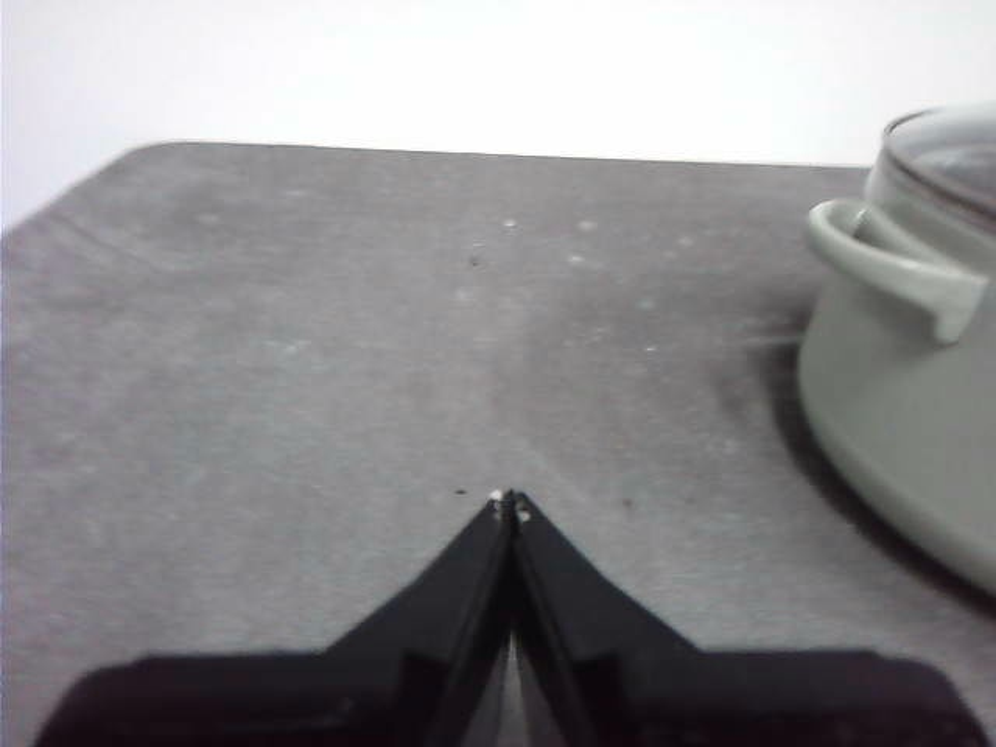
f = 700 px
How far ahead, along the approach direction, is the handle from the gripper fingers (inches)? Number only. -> 4.3
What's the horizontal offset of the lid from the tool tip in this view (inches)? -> right 7.4
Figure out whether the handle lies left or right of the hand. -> right
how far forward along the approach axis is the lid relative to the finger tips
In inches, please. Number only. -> 8.2
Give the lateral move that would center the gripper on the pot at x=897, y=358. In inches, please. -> right 5.6
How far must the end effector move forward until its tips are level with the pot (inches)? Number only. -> 5.2
